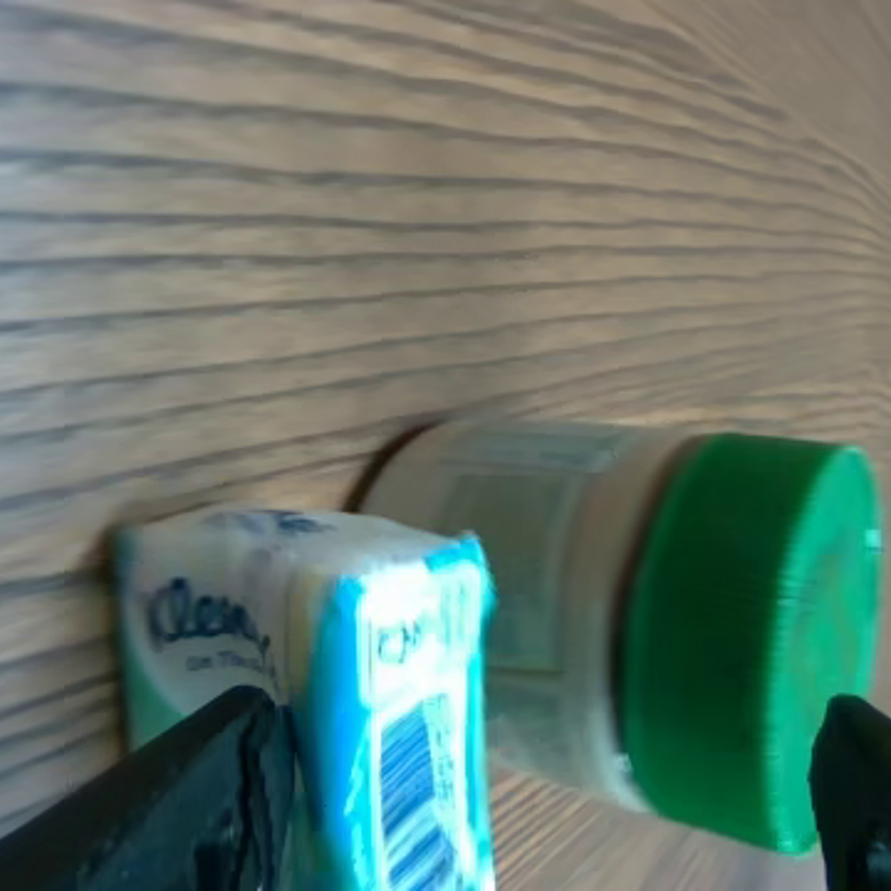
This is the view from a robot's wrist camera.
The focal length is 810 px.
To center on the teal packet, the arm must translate left.
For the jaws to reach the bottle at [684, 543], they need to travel 2 cm to the right, 1 cm up and 3 cm forward.
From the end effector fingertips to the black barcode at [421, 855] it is 2 cm.
